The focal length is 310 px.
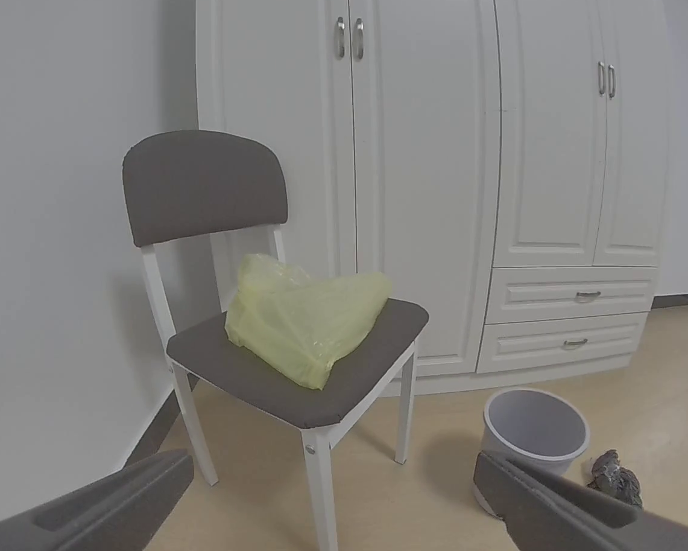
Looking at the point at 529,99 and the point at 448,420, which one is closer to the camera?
the point at 529,99

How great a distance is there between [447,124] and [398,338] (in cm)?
58.4

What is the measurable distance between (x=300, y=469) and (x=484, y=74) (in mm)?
1145

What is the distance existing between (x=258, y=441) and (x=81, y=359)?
0.521 metres

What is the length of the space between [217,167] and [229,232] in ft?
0.815

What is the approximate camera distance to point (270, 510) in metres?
0.587

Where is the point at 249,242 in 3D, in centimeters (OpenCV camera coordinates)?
(-25.0, -9.1, 81.3)

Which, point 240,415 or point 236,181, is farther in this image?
point 240,415

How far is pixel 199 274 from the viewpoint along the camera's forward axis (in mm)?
1129

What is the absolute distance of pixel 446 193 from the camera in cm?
80.7

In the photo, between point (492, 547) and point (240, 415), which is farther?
point (240, 415)

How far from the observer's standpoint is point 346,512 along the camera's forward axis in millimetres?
587

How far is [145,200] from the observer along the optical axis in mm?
465

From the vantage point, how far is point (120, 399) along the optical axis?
2.073 ft

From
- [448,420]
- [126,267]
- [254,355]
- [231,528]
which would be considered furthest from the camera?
[448,420]

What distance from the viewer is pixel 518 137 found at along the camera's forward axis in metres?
0.766

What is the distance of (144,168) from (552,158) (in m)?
1.001

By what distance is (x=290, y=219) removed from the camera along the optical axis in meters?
0.807

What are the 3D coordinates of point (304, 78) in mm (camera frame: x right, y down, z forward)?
(-94, -490, 708)

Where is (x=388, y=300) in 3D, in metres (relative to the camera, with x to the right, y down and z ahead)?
(0.094, 0.051, 0.654)

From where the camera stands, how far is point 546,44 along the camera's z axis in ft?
2.254

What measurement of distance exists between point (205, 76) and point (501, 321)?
109.5 centimetres

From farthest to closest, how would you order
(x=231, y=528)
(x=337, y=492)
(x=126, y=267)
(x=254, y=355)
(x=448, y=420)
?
(x=448, y=420)
(x=126, y=267)
(x=337, y=492)
(x=231, y=528)
(x=254, y=355)
